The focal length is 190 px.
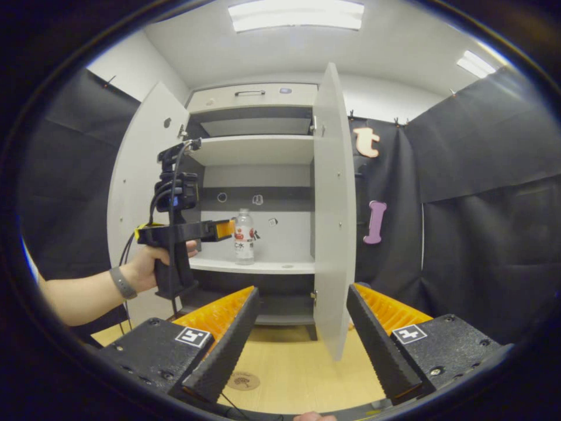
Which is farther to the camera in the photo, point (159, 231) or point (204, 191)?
point (204, 191)

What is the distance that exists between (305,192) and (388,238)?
2.217 ft

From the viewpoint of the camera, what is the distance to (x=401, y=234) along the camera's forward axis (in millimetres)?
1027

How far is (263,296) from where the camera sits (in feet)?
2.615

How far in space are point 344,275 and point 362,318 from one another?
192 millimetres

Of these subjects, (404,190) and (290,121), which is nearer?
(290,121)

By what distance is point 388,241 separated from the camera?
1.040 metres

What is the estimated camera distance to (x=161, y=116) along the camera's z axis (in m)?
0.404

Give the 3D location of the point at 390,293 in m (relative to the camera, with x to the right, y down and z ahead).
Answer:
(0.756, 0.661, 1.022)

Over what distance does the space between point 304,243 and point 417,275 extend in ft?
3.051

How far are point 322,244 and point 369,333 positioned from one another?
374mm

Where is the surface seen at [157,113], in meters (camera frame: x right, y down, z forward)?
(-0.359, -0.314, 0.379)

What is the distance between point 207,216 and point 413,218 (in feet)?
4.027

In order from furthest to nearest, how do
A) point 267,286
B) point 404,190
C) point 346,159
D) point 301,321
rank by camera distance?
point 404,190 > point 267,286 > point 301,321 > point 346,159

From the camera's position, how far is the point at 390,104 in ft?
4.108

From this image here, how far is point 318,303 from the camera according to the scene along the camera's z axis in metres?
0.469

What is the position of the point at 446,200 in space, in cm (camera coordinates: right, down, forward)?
(98.7, -7.5, 79.4)

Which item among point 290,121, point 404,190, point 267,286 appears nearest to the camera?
point 290,121

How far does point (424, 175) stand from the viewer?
95.9 centimetres

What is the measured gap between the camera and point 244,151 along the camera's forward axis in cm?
67.6

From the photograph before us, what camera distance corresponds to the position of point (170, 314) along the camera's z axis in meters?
0.444

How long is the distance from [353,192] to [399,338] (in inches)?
10.03
